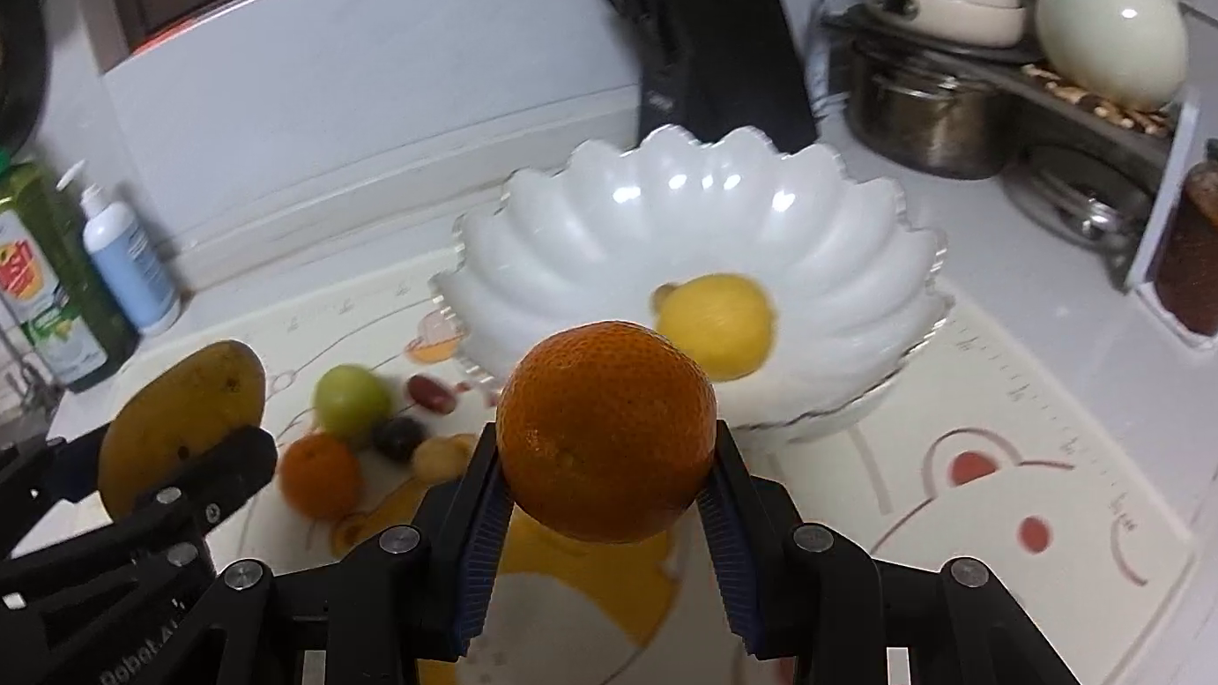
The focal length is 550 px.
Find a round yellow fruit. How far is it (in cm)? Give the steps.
Position in the image: (720, 320)
Edge pixels: (715, 273), (715, 381)
Size in the image = 381 - 273 = 108 px
Physical size: about 5.4 cm
Depth = focal length * physical size / size in the image = 550 * 5.4 / 108 = 27.5 cm
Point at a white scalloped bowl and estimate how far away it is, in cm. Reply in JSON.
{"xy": [578, 245], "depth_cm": 39.0}
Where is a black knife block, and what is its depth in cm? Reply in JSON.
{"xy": [720, 66], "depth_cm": 42.1}
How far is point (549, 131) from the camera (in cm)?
51.8
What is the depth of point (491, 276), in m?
0.331
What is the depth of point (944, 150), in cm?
43.6
